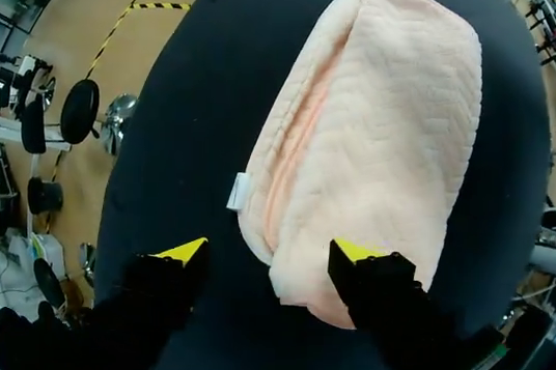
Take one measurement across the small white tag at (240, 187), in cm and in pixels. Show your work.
Physical size ~ 3.2 cm
Edges: (234, 211), (245, 173)
Apparent size = sqrt((245 - 234)**2 + (211 - 173)**2) = 40 px
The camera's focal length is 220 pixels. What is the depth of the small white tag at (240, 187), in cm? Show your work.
Depth = focal length * physical size / apparent size = 220 * 3.2 / 40 = 17.6 cm
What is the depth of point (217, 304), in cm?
17.6
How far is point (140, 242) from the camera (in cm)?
18.9
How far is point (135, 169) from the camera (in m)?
0.197
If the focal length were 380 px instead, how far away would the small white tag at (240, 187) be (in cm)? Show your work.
Depth = focal length * physical size / apparent size = 380 * 3.2 / 40 = 30.4 cm
